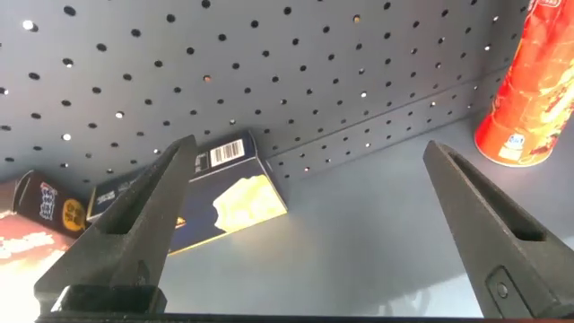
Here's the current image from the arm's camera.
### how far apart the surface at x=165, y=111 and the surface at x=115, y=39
Straight line: 66 millimeters.

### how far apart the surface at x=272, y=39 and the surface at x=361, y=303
Straight line: 231 millimeters.

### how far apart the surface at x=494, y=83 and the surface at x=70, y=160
Straight line: 433 millimeters.

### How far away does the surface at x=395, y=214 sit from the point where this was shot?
The camera is 293 millimeters from the surface at x=395, y=214.

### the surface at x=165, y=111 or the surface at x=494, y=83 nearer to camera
I'd say the surface at x=165, y=111.

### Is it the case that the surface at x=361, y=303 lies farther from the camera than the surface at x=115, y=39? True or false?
true

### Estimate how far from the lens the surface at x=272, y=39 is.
It's about 225 millimeters away.

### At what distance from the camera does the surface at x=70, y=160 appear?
Somewhere near 258 millimeters.

